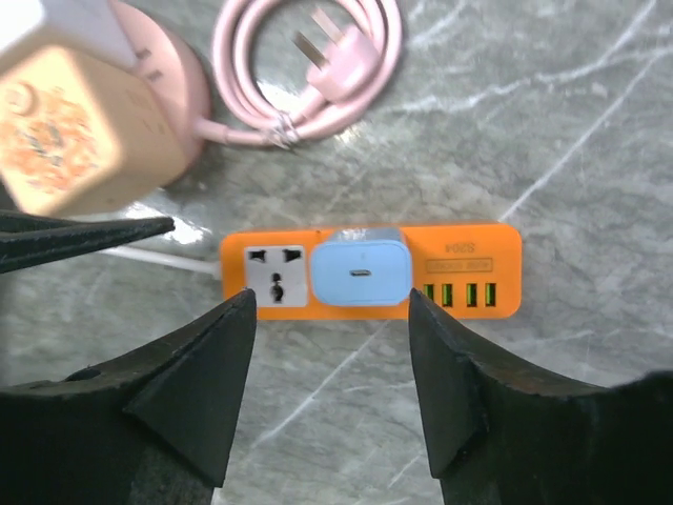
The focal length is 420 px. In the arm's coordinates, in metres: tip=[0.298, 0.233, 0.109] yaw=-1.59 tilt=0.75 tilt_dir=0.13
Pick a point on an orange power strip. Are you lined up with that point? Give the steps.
Orange power strip: at (466, 262)
Spot straight below the gripper: (341, 284)
Gap right in the picture ≈ 0.058 m
Gap up in the picture ≈ 0.003 m
Picture right, in the arm's axes = (cos(yaw), sin(yaw)) = (cos(-1.59), sin(-1.59)) = (-0.019, -1.000)
Picture up, in the arm's axes = (-sin(yaw), cos(yaw)) = (1.000, -0.019)
Move = gap right · picture right + gap up · picture up = 0.058 · (-0.019, -1.000) + 0.003 · (1.000, -0.019) = (0.002, -0.058) m
New position = tip + move = (0.298, 0.233) + (0.002, -0.058) = (0.300, 0.175) m
Length of the move = √(0.002² + (-0.058)²) = 0.058 m
Lined up (within 0.02 m)? 0.058 ≥ 0.02, so no
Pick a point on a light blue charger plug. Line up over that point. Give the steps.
Light blue charger plug: at (361, 268)
Spot straight below the gripper: (341, 284)
Gap right in the picture ≈ 0.009 m
Gap up in the picture ≈ 0.007 m
Picture right, in the arm's axes = (cos(yaw), sin(yaw)) = (cos(-1.59), sin(-1.59)) = (-0.019, -1.000)
Picture up, in the arm's axes = (-sin(yaw), cos(yaw)) = (1.000, -0.019)
Move = gap right · picture right + gap up · picture up = 0.009 · (-0.019, -1.000) + 0.007 · (1.000, -0.019) = (0.007, -0.009) m
New position = tip + move = (0.298, 0.233) + (0.007, -0.009) = (0.305, 0.224) m
Length of the move = √(0.007² + (-0.009)²) = 0.011 m
Lined up before moving (within 0.02 m)? 0.011 < 0.02, so yes
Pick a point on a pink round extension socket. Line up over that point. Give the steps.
Pink round extension socket: at (169, 65)
Spot straight below the gripper: (341, 284)
Gap right in the picture ≈ -0.097 m
Gap up in the picture ≈ 0.106 m
Picture right, in the arm's axes = (cos(yaw), sin(yaw)) = (cos(-1.59), sin(-1.59)) = (-0.019, -1.000)
Picture up, in the arm's axes = (-sin(yaw), cos(yaw)) = (1.000, -0.019)
Move = gap right · picture right + gap up · picture up = -0.097 · (-0.019, -1.000) + 0.106 · (1.000, -0.019) = (0.108, 0.095) m
New position = tip + move = (0.298, 0.233) + (0.108, 0.095) = (0.406, 0.328) m
Length of the move = √(0.108² + 0.095²) = 0.144 m
Lined up before moving (within 0.02 m)? 0.144 ≥ 0.02, so no
